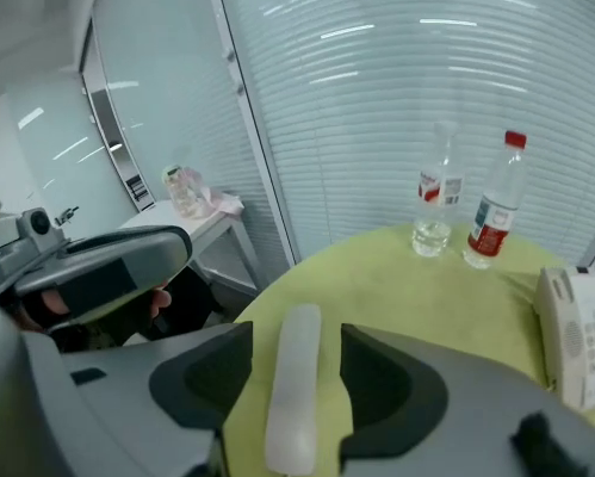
The surface at <239, 93> is how far from the surface at <295, 367>? (Unit: inches) Return JSON.
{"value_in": 23.8}
How far do you reckon the surface at <345, 284> is from the surface at <171, 104>? (Unit: inches) Return JSON.
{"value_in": 34.9}
Identify the one closer to the camera: the surface at <171, 104> or the surface at <345, 284>. Return JSON.
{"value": "surface at <345, 284>"}
Camera-to-surface at <297, 234> range? (Unit: inches) Return JSON.
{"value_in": 27.4}
Estimate depth: the surface at <295, 367>. (Unit: inches) Return JSON.
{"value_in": 7.1}
Tell me the distance between the camera and the surface at <239, 93>. (Unit: inches) Return JSON.
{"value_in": 15.6}
How far off is the surface at <199, 181> from whoever took this picture? (Unit: inches) Return JSON.
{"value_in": 23.9}
